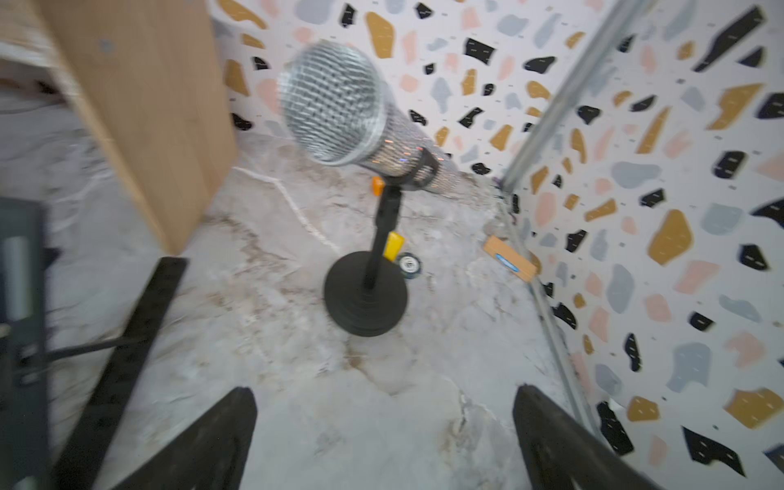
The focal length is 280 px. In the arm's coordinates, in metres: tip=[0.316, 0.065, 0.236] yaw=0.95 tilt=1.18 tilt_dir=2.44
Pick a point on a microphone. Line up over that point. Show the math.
Microphone: at (335, 104)
Going straight down, the gripper lands at: (342, 462)
Error right in the picture ≈ -0.033 m
Error up in the picture ≈ 0.097 m
Picture right, in the arm's axes = (cos(yaw), sin(yaw)) = (cos(0.95), sin(0.95)) = (0.582, 0.813)
Picture up, in the arm's axes = (-sin(yaw), cos(yaw)) = (-0.813, 0.582)
Move = error right × picture right + error up × picture up = -0.033 × (0.582, 0.813) + 0.097 × (-0.813, 0.582) = (-0.098, 0.030) m
New position = tip + move = (0.316, 0.065) + (-0.098, 0.030) = (0.218, 0.095) m
Distance to move = √((-0.098)² + 0.030²) = 0.102 m
Lined up before the move (within 0.02 m)? 0.102 ≥ 0.02, so no
